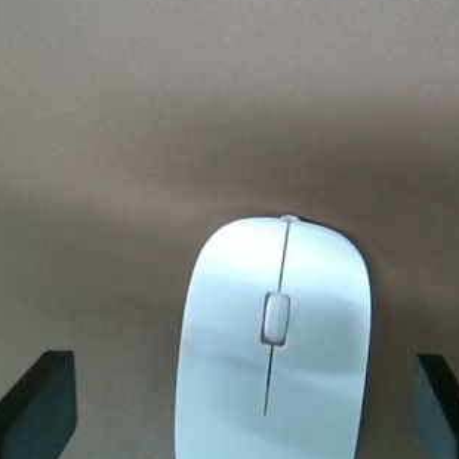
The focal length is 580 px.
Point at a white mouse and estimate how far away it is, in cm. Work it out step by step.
Position in the image: (279, 307)
Endpoints: (179, 352), (366, 367)
Apparent span = √((366 - 179)² + (367 - 352)²) = 188 px
Actual span ≈ 6.0 cm
Depth = focal length · actual span / apparent span = 580 · 6.0 / 188 = 18.5 cm
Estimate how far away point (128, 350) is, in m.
0.20
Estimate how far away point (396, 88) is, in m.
0.17
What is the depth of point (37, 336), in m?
0.21
